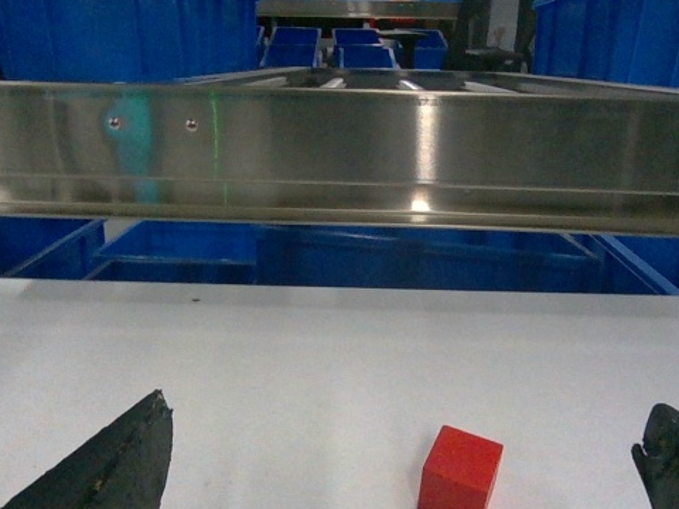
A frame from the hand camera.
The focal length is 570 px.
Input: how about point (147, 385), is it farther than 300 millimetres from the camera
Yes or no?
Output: yes
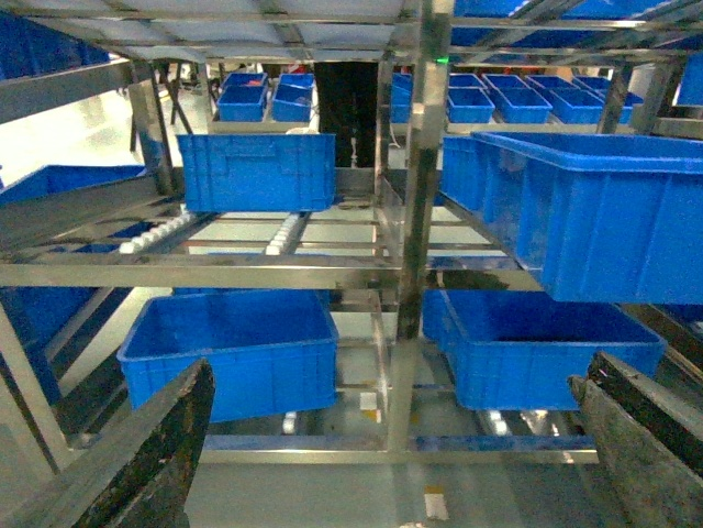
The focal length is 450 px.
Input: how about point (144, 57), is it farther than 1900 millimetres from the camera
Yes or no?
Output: no
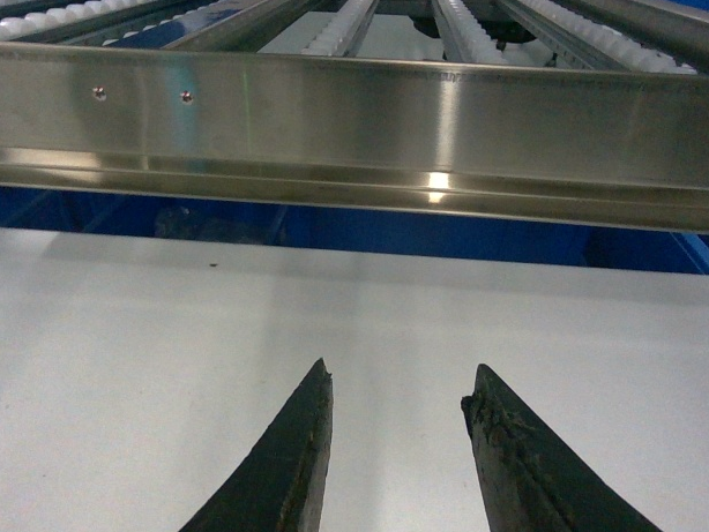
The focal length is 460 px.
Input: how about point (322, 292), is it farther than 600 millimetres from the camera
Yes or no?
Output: no
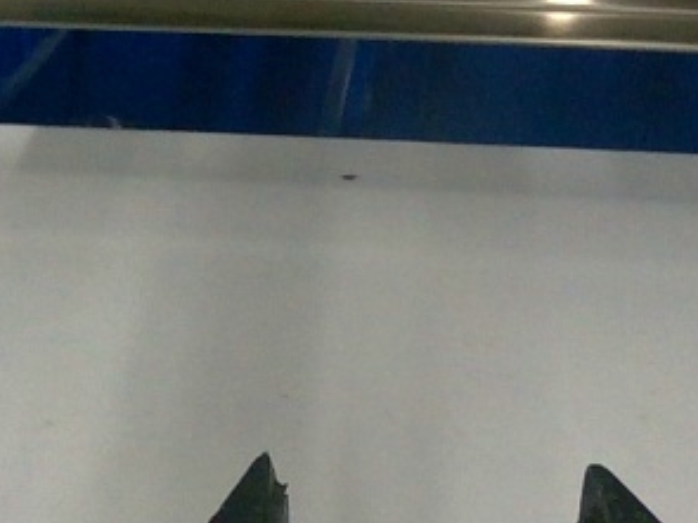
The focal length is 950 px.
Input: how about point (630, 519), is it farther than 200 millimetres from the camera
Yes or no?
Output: no
